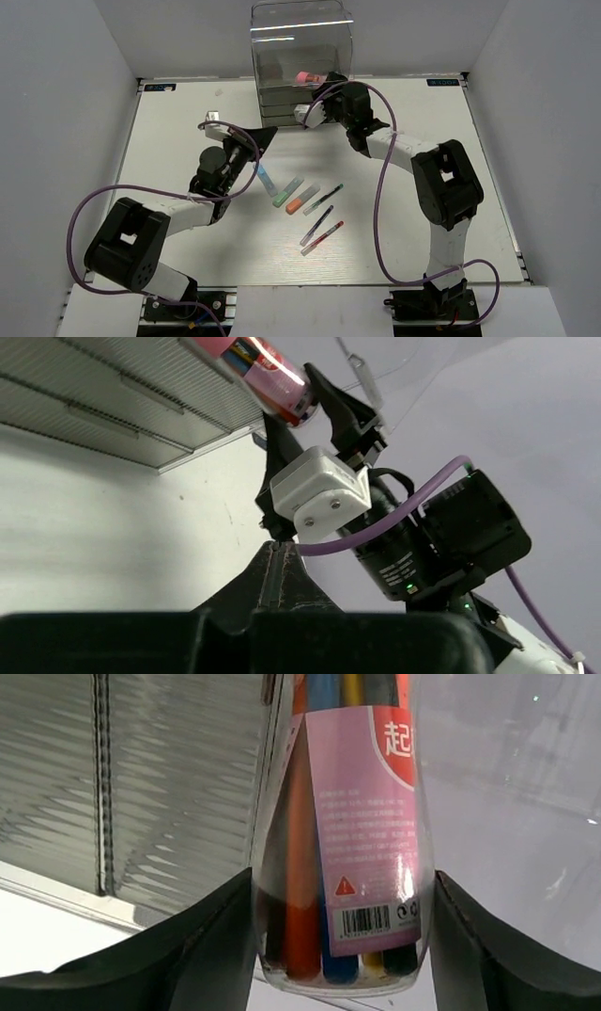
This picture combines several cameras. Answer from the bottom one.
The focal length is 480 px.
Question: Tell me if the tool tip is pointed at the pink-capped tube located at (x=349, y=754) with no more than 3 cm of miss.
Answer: No

